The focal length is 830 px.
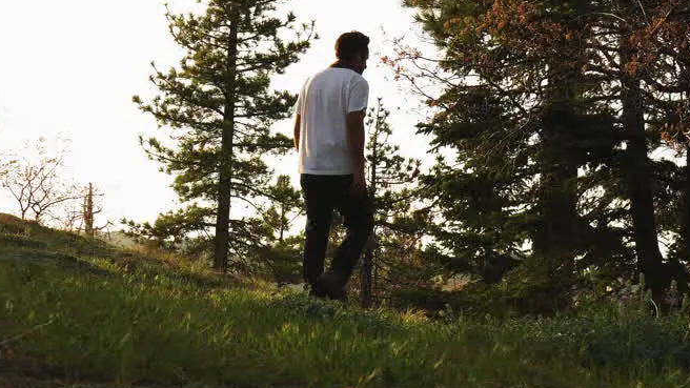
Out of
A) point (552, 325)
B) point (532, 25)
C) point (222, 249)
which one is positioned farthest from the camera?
point (222, 249)

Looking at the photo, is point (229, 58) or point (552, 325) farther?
point (229, 58)

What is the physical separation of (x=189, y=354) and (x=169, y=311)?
964mm

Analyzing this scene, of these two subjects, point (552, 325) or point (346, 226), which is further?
point (346, 226)

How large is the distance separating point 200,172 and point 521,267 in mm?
14291

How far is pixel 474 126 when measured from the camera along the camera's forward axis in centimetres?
1550

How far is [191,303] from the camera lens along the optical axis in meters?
5.63

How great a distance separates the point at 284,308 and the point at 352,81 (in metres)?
2.16

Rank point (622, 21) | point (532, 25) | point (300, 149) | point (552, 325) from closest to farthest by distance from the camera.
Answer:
point (552, 325) → point (300, 149) → point (622, 21) → point (532, 25)

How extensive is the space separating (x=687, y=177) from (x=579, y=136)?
184 centimetres

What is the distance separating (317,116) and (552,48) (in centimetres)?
660

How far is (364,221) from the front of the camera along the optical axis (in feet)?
23.9

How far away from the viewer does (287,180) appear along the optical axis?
28572mm

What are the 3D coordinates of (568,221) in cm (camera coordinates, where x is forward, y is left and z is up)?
(1547, -388, -49)

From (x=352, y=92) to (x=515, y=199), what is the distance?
31.8ft

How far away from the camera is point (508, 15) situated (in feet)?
43.1

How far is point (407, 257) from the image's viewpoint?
34815 millimetres

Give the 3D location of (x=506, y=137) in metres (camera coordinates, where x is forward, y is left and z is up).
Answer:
(15.03, -2.74, 0.98)

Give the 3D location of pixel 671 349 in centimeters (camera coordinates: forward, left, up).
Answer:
(533, -193, -94)

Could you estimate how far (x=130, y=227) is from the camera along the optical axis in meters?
28.3

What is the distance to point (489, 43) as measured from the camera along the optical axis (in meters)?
15.3

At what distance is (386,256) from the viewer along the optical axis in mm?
36153

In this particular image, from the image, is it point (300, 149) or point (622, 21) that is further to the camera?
point (622, 21)
